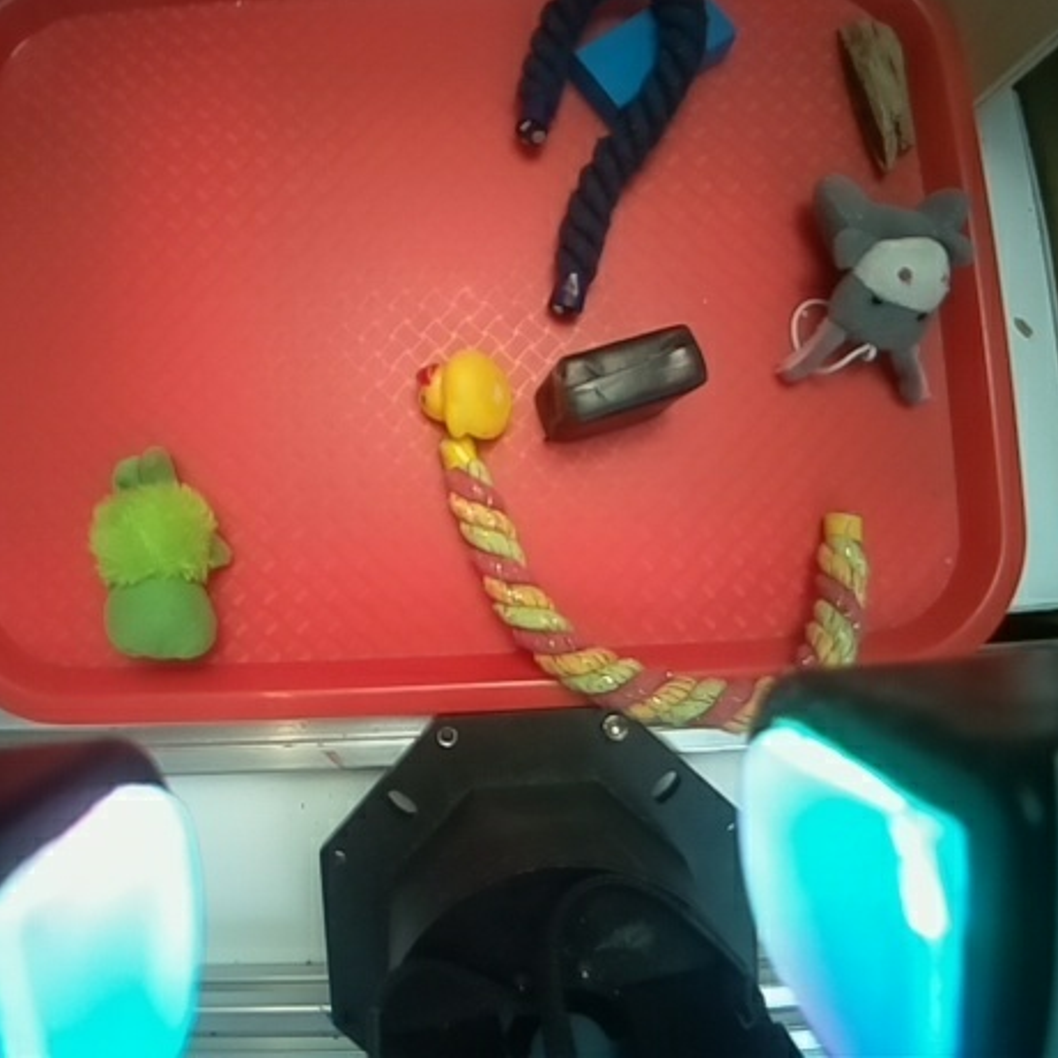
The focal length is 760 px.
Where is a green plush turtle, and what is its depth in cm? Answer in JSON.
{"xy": [157, 557], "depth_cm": 25.5}
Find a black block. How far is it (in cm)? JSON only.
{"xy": [622, 382], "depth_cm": 25.6}
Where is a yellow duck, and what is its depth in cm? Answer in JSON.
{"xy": [468, 396], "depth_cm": 27.5}
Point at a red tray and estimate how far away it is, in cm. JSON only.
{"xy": [240, 208], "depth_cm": 29.4}
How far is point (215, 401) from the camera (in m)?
0.289
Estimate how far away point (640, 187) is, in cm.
29.9
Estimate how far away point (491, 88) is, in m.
0.300
